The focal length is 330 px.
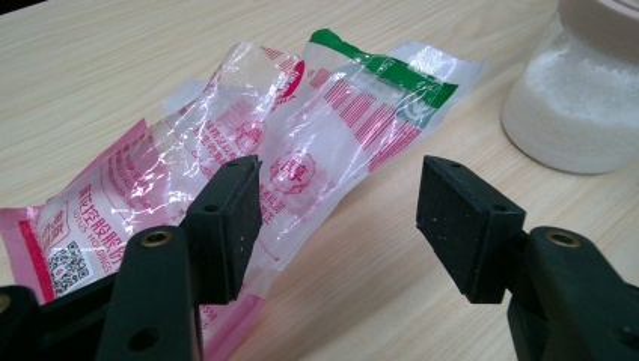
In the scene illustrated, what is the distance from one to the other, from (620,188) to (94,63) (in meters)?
0.412

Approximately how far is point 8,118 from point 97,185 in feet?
0.576

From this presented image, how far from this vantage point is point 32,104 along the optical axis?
0.267 m

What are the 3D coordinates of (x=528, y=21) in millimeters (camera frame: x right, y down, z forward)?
(189, -144, 294)

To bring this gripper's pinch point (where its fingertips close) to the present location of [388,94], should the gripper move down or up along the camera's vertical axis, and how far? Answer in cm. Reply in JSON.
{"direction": "up", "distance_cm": 3.9}

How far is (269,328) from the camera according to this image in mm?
160

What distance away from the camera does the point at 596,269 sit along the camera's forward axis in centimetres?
6.1

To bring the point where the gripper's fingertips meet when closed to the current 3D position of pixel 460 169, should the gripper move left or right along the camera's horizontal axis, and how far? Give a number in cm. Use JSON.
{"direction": "right", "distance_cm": 3.2}

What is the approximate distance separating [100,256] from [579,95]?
24.7 centimetres

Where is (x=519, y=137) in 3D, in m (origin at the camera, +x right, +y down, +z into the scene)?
(0.126, -0.027, 0.205)

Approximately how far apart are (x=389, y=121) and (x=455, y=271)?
67 millimetres

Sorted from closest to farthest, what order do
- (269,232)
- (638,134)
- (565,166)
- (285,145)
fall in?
(269,232)
(285,145)
(638,134)
(565,166)

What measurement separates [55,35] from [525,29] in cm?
45.1

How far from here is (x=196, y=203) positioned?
77 millimetres

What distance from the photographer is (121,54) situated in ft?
0.984

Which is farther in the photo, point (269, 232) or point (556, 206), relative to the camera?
point (556, 206)

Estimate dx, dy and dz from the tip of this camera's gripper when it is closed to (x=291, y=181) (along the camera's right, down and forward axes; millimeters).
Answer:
(-21, -2, 23)

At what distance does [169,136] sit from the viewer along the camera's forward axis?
0.538ft

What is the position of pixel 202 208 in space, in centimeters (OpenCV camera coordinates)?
(-2.7, 0.6, 7.5)

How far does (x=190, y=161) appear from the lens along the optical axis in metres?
0.161

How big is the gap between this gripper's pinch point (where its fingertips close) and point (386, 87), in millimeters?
54

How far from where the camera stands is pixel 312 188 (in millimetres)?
133

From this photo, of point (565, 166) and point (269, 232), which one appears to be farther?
point (565, 166)

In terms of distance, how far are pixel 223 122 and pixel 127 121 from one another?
0.134 meters

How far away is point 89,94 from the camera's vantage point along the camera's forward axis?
0.270 meters

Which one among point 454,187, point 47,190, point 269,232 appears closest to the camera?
point 454,187

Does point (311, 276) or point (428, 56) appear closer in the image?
point (428, 56)
